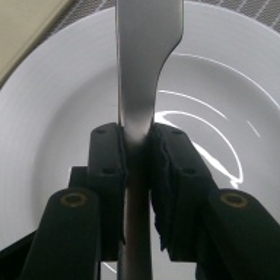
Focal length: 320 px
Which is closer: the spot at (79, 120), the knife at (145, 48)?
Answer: the knife at (145, 48)
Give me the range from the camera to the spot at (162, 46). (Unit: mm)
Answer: about 100 millimeters
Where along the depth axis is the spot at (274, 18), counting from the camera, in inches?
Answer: about 8.9 inches
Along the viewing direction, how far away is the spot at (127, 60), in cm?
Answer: about 10.0 centimeters
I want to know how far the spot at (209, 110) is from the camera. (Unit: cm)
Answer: about 20.2 centimeters
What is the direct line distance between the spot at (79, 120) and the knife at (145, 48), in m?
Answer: about 0.095 meters
